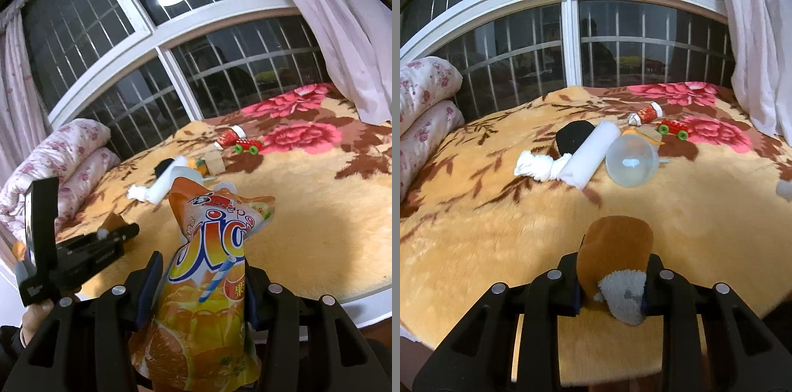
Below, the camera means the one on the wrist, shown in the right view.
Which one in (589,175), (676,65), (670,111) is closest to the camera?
(589,175)

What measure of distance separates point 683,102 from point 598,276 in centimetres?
59.1

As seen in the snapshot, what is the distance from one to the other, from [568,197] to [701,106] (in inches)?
20.76

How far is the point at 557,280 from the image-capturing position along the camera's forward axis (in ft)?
0.247

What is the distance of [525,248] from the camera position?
0.150m

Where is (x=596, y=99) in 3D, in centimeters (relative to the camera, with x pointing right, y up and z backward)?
(-0.5, 29.1, -50.9)

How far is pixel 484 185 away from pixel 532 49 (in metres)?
0.638

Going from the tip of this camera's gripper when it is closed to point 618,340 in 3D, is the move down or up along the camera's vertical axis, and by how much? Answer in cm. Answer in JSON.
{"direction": "down", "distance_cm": 5.8}

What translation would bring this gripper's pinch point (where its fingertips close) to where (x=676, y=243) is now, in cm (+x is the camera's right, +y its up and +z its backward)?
(5.4, -0.4, -0.6)

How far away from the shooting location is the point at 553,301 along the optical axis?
0.216ft

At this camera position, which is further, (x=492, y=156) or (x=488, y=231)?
(x=492, y=156)

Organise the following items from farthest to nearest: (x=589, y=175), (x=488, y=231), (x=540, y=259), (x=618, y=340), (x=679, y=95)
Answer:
(x=679, y=95) → (x=589, y=175) → (x=488, y=231) → (x=540, y=259) → (x=618, y=340)

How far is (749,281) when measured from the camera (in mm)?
99

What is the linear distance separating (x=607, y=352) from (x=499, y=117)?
60.9cm

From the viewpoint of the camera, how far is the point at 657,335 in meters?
0.090

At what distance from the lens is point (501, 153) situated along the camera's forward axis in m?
0.302

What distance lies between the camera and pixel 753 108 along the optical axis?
0.372m

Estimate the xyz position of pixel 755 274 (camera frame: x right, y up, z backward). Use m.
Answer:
(0.133, -0.067, -0.102)

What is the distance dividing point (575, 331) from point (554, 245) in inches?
2.91

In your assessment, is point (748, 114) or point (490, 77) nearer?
point (748, 114)

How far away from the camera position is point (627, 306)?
70mm

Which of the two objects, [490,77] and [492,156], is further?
[490,77]

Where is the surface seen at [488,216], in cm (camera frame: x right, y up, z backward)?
(-12.2, -2.2, -18.4)

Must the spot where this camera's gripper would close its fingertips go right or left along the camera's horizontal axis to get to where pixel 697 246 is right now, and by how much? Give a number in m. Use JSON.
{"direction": "right", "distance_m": 0.071}

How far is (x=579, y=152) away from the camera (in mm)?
229

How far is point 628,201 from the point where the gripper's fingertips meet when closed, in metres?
0.069

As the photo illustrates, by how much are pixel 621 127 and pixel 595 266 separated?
0.323 m
